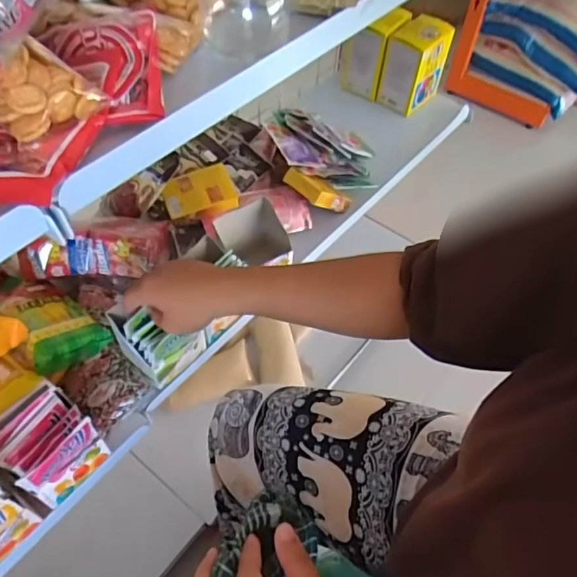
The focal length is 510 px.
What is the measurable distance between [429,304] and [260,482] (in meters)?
0.36

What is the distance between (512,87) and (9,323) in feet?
6.49

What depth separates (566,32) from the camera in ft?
5.85

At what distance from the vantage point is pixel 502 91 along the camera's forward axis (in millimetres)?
1939

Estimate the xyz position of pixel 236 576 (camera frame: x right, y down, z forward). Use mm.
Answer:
(-36, 199, 347)

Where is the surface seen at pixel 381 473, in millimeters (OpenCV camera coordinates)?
(103, 203, 553)

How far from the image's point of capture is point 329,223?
2.730 ft

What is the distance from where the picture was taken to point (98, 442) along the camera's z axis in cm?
55.2

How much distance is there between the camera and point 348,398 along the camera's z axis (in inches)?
25.32

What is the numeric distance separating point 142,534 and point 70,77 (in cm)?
88.6

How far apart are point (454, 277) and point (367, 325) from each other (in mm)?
115

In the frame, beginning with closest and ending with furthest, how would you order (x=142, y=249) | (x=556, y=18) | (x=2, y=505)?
(x=2, y=505) → (x=142, y=249) → (x=556, y=18)

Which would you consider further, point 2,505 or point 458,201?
point 458,201

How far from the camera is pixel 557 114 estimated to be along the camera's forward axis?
1910 mm

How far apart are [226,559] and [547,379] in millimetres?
249

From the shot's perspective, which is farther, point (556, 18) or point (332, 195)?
point (556, 18)

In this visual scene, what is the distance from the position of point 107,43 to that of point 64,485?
0.43 metres

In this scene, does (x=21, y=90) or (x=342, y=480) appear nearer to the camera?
(x=21, y=90)

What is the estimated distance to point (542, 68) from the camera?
6.225 feet

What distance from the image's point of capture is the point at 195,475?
103.0 centimetres

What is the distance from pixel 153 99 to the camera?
0.38 metres

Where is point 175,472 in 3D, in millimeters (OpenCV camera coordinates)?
(-228, 372, 1018)

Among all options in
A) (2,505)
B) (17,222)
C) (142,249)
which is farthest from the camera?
(142,249)
